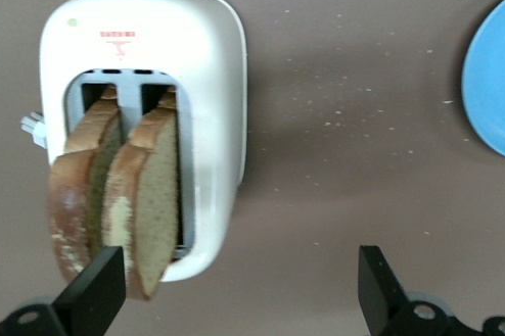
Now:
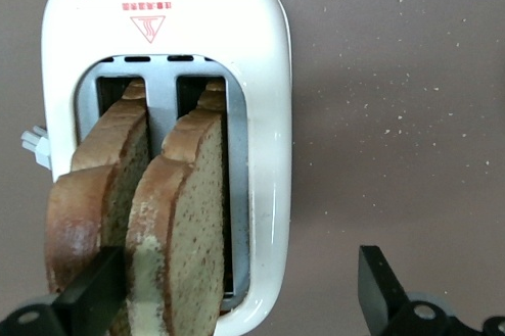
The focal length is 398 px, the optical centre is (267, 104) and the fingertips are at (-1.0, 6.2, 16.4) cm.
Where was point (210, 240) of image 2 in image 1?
[163, 204]
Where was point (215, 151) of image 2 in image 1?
[169, 140]
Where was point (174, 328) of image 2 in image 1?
[136, 259]
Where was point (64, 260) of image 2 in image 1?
[61, 212]
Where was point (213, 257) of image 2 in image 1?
[166, 217]
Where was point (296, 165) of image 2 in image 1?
[251, 150]
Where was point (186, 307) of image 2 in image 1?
[144, 247]
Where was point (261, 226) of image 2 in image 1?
[203, 196]
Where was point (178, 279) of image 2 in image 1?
[140, 226]
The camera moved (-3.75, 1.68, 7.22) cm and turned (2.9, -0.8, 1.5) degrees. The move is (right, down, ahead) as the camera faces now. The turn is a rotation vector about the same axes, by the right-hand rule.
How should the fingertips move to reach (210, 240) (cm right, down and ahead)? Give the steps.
In image 1: (163, 204)
Lens distortion: small
Without the rotation = (163, 204) rotated by (-2.9, 0.8, -1.5) degrees = (170, 228)
Shift in x = 170 - 210 = -40 px
Pixels from centre = 170 - 267 = -97 px
Depth = (focal length × move right - pixels from centre × move ahead) / shift = (398 × (-3.75) - (-97) × 7.22) / (-40) = (-1492.5 - (-700.34)) / (-40) = -792.16 / (-40) = 19.8 cm
Right of the camera = (x - centre x) × depth / focal length = (210 - 267) × 19.8 / 398 = -2.8 cm
Down from the camera = (y - centre y) × depth / focal length = (240 - 104) × 19.8 / 398 = 6.8 cm
From the fingertips = (right, down, depth) - fingertips = (-2.8, 6.8, 19.8) - (-1.0, 6.2, 16.4) = (-1.8, 0.6, 3.4) cm
Between the fingers? no
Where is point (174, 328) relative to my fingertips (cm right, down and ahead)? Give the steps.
In image 1: (136, 259)
Lens distortion: small
Without the rotation = (136, 259) rotated by (-2.9, 0.8, -1.5) degrees = (144, 285)
Shift in y = 285 - 328 = -43 px
Pixels from centre = 285 - 104 = 181 px
Depth = (focal length × move down - pixels from centre × move ahead) / shift = (398 × 1.68 - 181 × 7.22) / (-43) = (668.64 - 1306.82) / (-43) = -638.18 / (-43) = 14.8 cm
Right of the camera = (x - centre x) × depth / focal length = (174 - 267) × 14.8 / 398 = -3.5 cm
Down from the camera = (y - centre y) × depth / focal length = (328 - 104) × 14.8 / 398 = 8.3 cm
From the fingertips = (right, down, depth) - fingertips = (-3.5, 8.3, 14.8) - (-1.0, 6.2, 16.4) = (-2.5, 2.1, -1.6) cm
Between the fingers? no
